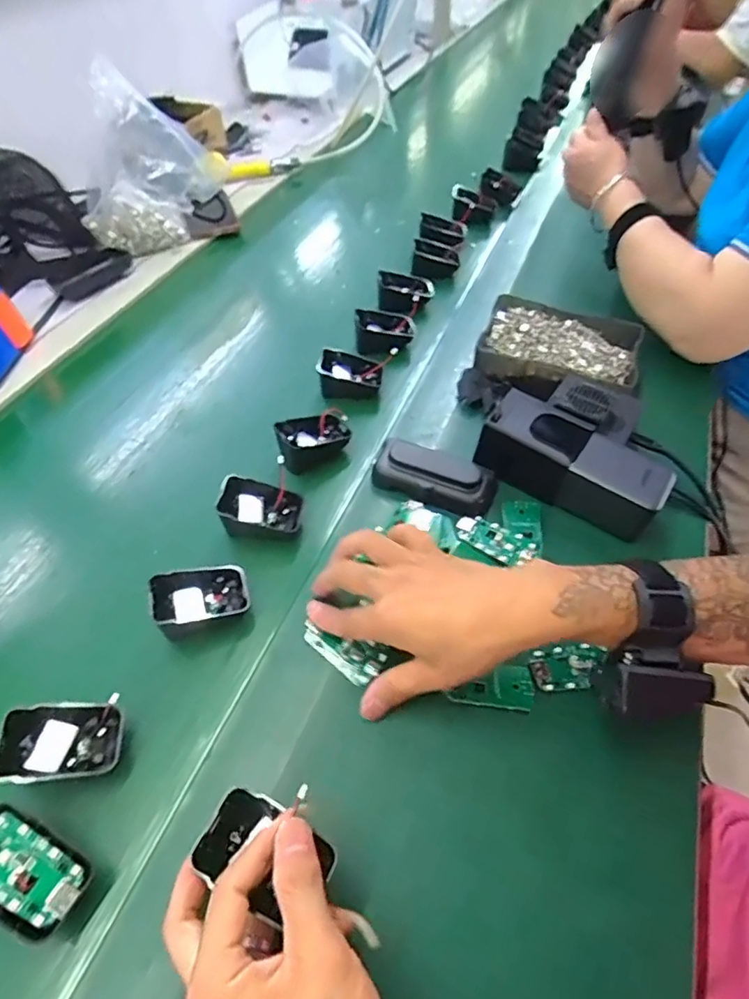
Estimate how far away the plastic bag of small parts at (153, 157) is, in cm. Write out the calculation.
Edges: (105, 59), (106, 247)
Actual span: about 25.9 cm
Apparent span = sqrt((106 - 105)^2 + (247 - 59)^2) = 188 px
Focal length: about 560 px
Distance from the camera = focal length * actual span / apparent span = 560 * 25.9 / 188 = 77.1 cm
